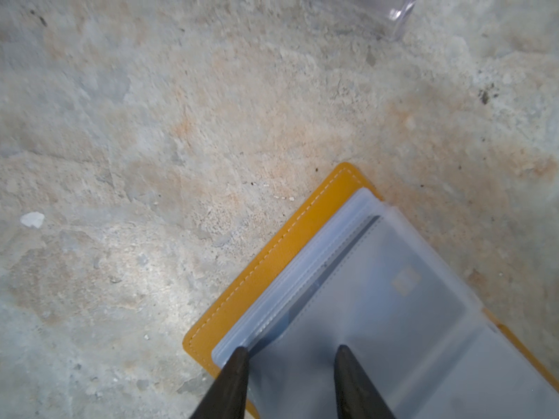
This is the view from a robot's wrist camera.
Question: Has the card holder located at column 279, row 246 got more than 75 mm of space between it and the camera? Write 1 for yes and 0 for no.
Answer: 1

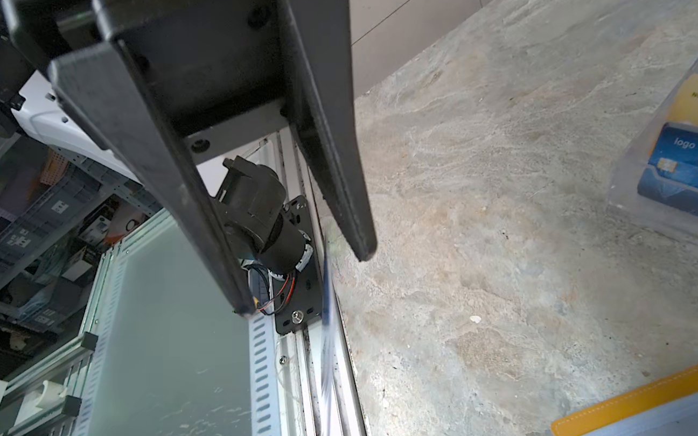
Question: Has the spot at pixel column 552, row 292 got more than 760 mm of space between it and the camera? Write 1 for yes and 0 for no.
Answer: 0

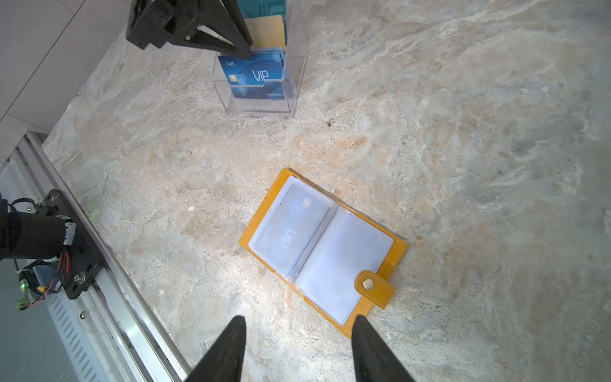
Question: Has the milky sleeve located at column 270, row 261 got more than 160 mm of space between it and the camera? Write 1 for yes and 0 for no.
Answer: 1

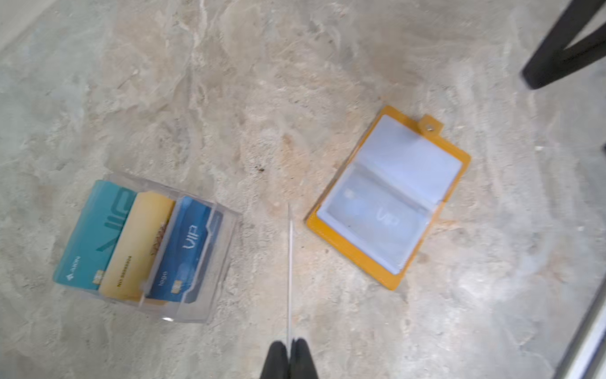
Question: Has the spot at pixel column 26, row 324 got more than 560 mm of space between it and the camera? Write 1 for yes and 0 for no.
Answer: 0

